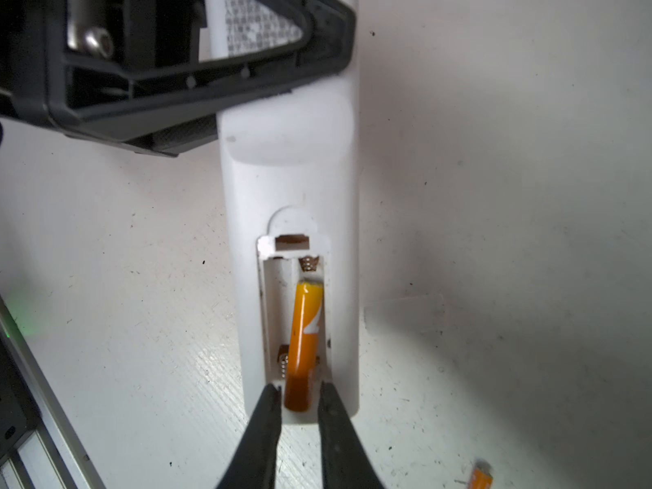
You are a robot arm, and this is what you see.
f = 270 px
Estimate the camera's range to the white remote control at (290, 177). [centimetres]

9.1 centimetres

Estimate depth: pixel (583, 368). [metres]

0.212 metres

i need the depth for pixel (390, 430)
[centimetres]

20.8 centimetres

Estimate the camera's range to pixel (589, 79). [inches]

10.2 inches

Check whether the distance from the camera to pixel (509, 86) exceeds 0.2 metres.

yes

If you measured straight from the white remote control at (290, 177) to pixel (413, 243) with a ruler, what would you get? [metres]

0.170 metres

